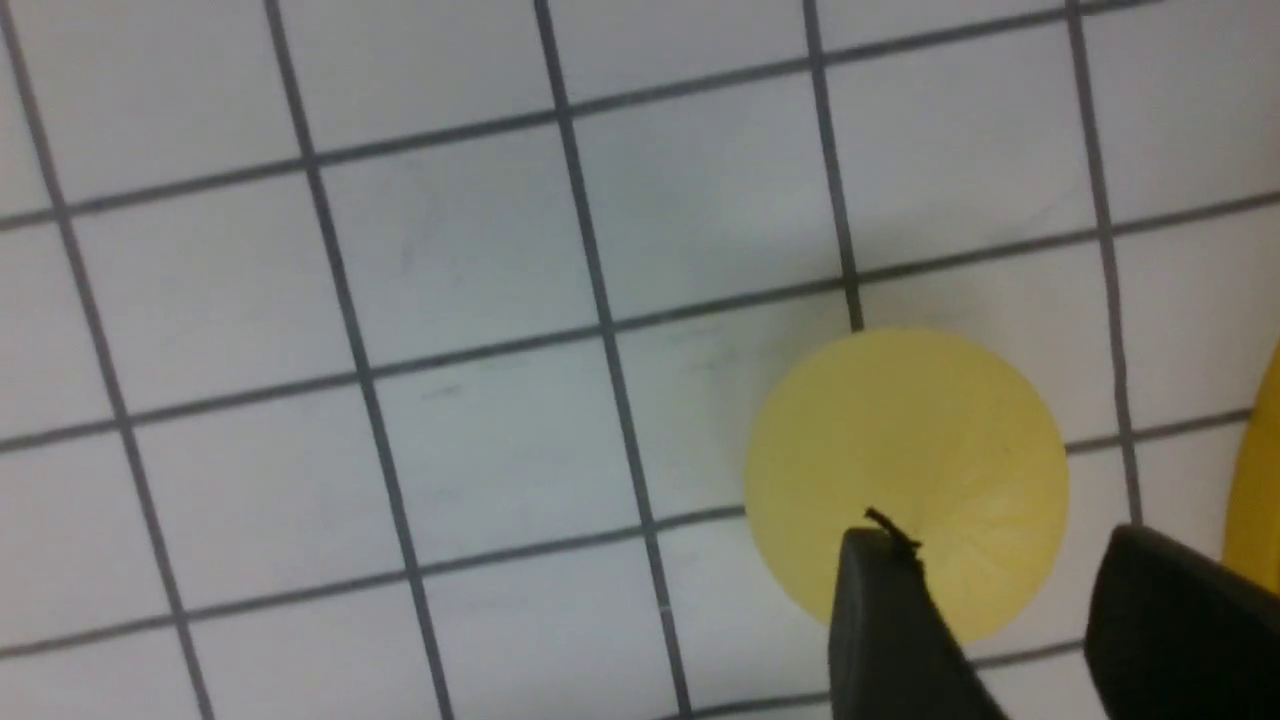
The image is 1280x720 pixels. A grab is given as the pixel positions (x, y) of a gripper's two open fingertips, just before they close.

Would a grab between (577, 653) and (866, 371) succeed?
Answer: No

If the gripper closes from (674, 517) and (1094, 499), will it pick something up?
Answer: Yes

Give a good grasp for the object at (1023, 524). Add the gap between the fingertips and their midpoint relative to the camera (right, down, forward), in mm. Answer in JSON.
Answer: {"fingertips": [[738, 612], [1026, 315]], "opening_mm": 79, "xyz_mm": [45, 19, 174]}

